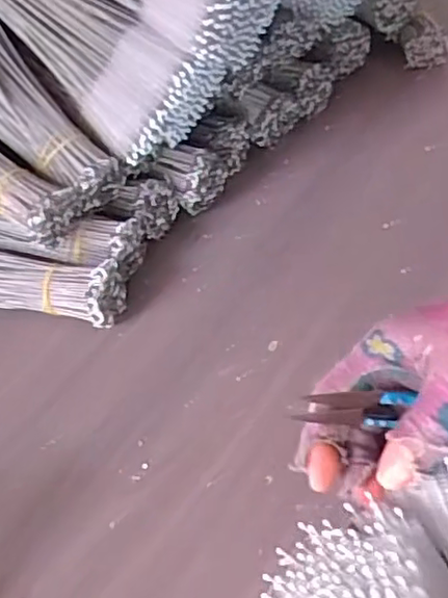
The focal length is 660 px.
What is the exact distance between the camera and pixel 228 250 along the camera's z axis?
0.510 m

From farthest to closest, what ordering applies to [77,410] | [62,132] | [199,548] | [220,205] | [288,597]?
[220,205], [62,132], [77,410], [199,548], [288,597]

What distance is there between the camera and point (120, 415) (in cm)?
40.9

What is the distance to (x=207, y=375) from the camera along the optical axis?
428mm

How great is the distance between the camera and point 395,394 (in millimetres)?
303

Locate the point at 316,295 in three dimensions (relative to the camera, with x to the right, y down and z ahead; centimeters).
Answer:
(6.4, -0.1, 46.0)

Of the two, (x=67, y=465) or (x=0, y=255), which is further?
(x=0, y=255)

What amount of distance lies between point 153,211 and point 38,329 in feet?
0.413

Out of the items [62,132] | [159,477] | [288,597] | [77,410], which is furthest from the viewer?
[62,132]

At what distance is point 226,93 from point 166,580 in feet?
1.329

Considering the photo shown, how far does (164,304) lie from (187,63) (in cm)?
16.4

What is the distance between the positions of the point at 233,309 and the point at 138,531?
172 mm

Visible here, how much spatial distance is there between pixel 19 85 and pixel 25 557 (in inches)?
13.42

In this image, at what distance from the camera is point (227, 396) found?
0.412 m

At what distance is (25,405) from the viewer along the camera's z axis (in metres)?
0.428

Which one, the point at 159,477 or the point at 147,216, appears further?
the point at 147,216

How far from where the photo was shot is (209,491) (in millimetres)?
364

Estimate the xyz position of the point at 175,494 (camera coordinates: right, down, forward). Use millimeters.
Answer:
(-28, 111, 365)

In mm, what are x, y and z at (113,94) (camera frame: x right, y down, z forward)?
(-77, -142, 472)

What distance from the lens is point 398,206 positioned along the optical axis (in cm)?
51.3

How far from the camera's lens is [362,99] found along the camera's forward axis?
629 millimetres

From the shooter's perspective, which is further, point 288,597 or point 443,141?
point 443,141

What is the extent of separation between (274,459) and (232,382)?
0.066 m
